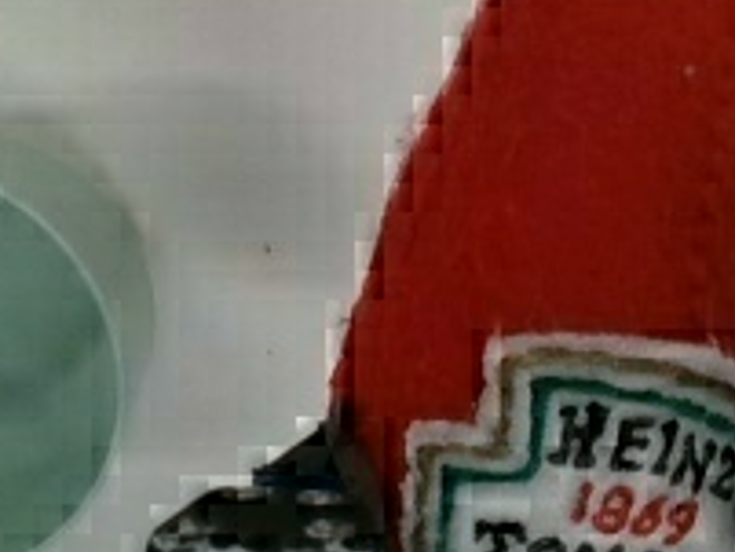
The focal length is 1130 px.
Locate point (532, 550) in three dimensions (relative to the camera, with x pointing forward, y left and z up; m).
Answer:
(0.140, -0.020, -0.033)

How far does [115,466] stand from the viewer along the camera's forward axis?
0.345m

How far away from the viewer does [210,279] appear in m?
0.349

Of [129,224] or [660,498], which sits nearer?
[660,498]

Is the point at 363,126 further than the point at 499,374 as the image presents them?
Yes

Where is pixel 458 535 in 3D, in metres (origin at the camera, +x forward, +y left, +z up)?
(0.137, -0.011, -0.031)

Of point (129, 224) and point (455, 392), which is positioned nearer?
point (455, 392)

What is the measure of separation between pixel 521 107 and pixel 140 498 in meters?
0.236

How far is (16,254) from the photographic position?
1.131 feet

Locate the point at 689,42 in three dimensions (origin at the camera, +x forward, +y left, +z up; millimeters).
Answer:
(137, -38, 28)

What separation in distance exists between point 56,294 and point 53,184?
35mm

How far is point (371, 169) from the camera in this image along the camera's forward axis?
0.345 meters

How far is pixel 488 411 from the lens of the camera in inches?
5.47

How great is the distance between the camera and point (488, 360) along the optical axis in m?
0.139

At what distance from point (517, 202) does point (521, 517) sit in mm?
38

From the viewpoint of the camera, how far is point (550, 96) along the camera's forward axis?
0.137 meters

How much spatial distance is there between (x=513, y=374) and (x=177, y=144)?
0.226 m

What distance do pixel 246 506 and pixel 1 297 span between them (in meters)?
0.239

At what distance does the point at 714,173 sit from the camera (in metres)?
0.139

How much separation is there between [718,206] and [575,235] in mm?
18

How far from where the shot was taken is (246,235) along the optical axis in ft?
1.138
